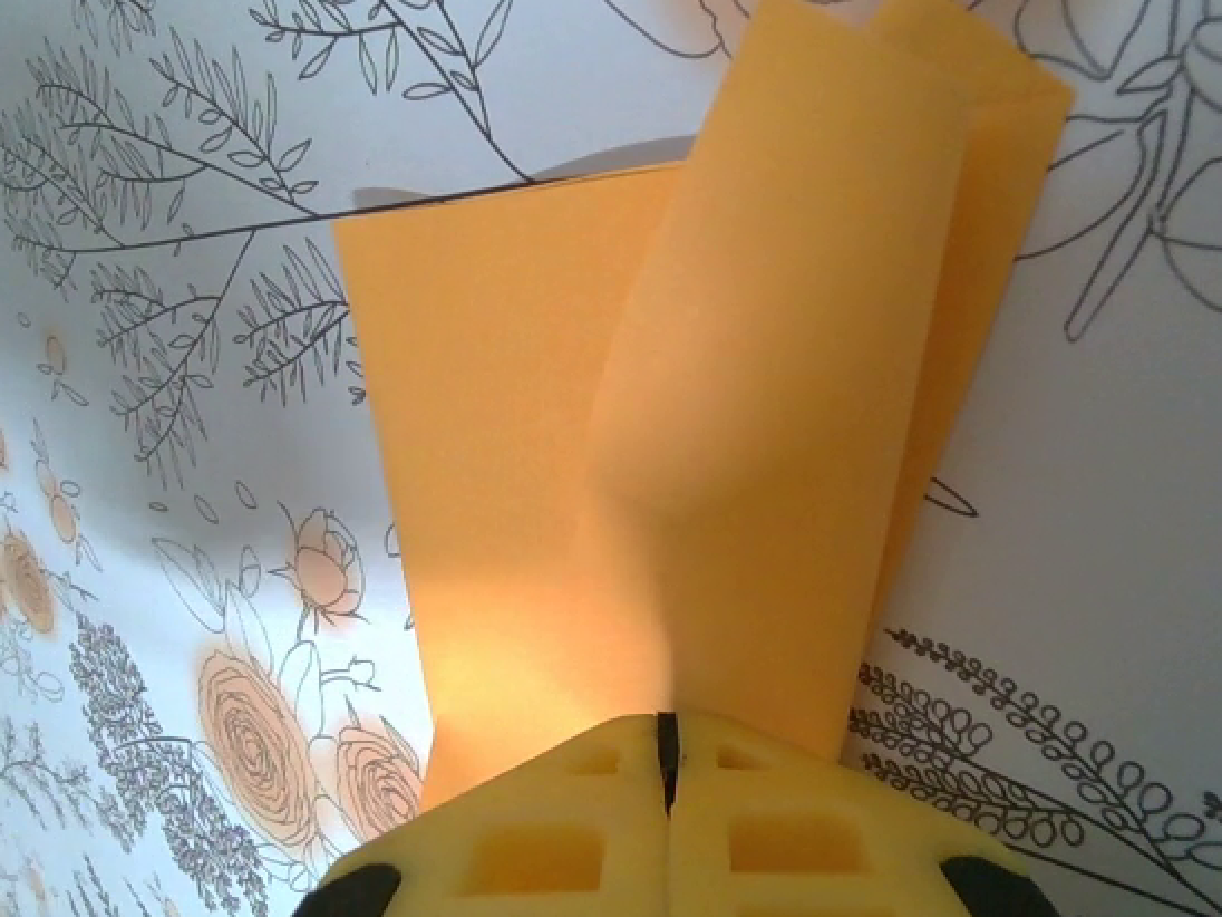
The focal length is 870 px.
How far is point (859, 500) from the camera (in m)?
0.071
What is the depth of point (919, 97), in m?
0.062
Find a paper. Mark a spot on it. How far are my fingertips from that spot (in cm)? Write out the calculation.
Where the fingertips would meet: at (668, 759), depth: about 9.3 cm
Paper: at (667, 360), depth: about 7.9 cm
Forward = object depth - fingertip depth = 7.9 - 9.3 = -1.4 cm
Right of the fingertips: about 0.0 cm
Down from the fingertips: about -4.2 cm
Straight-line distance = sqrt(forward^2 + right^2 + down^2) = sqrt((-1.4)^2 + 0.0^2 + (-4.2)^2) = 4.4 cm
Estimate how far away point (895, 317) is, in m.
0.065
